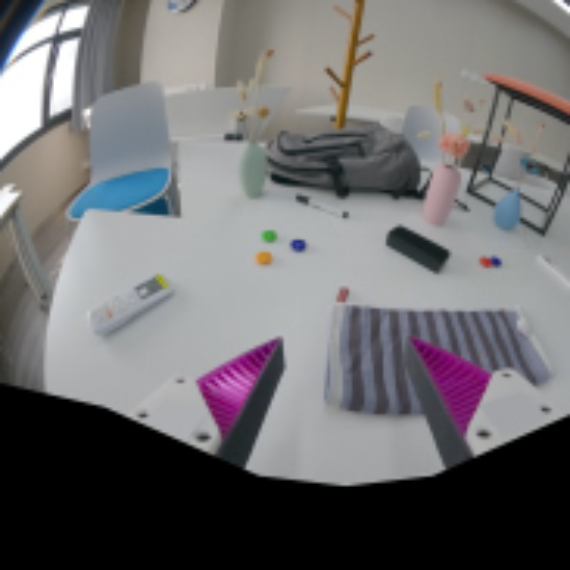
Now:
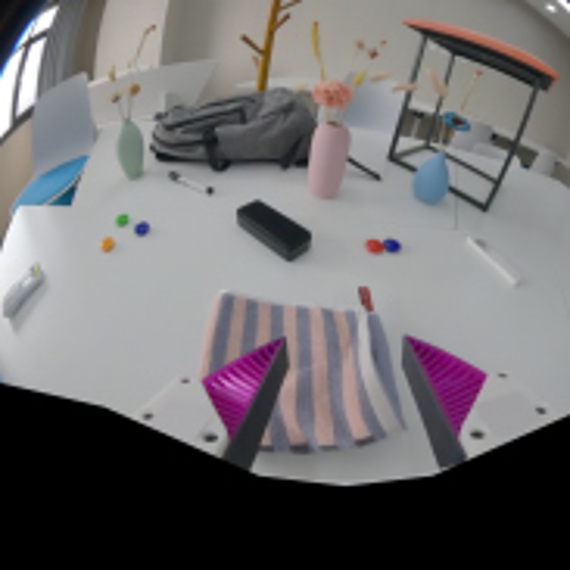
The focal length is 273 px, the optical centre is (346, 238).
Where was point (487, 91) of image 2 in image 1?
[524, 118]
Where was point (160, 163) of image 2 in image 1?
[276, 185]
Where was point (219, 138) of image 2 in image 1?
[344, 168]
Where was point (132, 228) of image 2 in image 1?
[287, 244]
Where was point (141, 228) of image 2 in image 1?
[297, 245]
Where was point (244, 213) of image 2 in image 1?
[396, 235]
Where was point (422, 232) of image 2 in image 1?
[508, 252]
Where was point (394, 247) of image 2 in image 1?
[497, 263]
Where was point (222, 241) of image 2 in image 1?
[379, 257]
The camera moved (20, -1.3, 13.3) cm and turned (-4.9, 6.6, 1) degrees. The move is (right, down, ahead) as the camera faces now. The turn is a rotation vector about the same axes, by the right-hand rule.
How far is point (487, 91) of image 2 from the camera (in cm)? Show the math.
Match in image 1: (524, 118)
Lens distortion: too large to triangulate
Estimated depth ≈ 247.8 cm
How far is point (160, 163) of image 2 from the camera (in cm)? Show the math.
Match in image 1: (276, 185)
Lens distortion: too large to triangulate
Estimated depth ≈ 57.1 cm
